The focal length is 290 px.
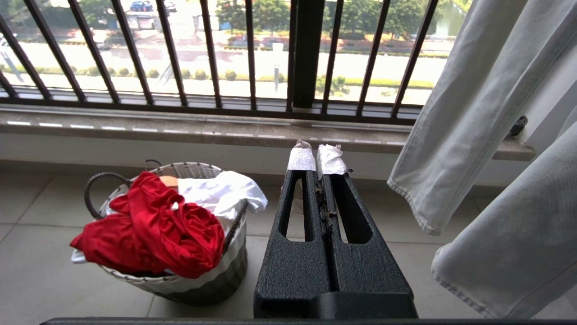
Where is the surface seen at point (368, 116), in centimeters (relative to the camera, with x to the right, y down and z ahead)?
(28.2, -17.4, 108.0)

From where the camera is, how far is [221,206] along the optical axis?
2.425 feet

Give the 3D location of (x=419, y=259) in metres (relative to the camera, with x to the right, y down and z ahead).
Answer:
(0.466, 0.347, 1.065)

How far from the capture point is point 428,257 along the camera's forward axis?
1.07 m

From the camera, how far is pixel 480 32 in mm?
479

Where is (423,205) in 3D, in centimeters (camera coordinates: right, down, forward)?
(29.4, 9.2, 65.1)

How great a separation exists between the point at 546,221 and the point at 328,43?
30.53 inches

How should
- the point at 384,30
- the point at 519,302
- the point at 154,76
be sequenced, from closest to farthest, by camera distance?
the point at 519,302 < the point at 384,30 < the point at 154,76

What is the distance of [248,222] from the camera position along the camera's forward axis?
1.15 meters

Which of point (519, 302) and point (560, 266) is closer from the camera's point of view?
point (560, 266)

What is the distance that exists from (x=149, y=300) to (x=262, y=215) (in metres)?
0.47

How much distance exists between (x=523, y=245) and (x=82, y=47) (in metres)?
1.27

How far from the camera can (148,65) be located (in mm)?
1012

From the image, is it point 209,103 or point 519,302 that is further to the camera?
point 209,103

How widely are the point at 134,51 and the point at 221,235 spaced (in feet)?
2.28

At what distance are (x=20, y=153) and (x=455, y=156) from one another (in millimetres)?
1551

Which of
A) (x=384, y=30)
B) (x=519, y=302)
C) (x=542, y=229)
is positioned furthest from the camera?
(x=384, y=30)

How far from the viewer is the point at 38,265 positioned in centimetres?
99.9

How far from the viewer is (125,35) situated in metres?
0.91

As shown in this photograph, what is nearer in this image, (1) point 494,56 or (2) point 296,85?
(1) point 494,56

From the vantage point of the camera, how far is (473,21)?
487 mm

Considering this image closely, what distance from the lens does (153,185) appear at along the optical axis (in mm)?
752

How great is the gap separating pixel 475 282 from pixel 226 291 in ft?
2.20
